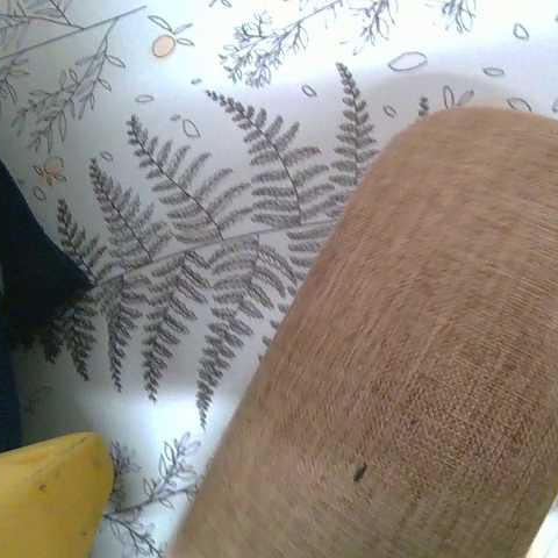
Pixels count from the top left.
**Question:** In which lateral direction, left or right, does the likely light tan case at pixel (x=465, y=350) sit relative to the gripper? Return JSON.
**Answer:** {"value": "right"}

**Question:** how far up or down should you move the gripper, in its own frame, to line up on the likely light tan case at pixel (x=465, y=350), in centimetres? Return JSON. Use signs: + is down.
**Answer:** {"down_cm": -2.7}

**Question:** What's the camera depth reading for the likely light tan case at pixel (x=465, y=350), in centimetres? Return JSON.
**Answer:** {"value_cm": 7.8}

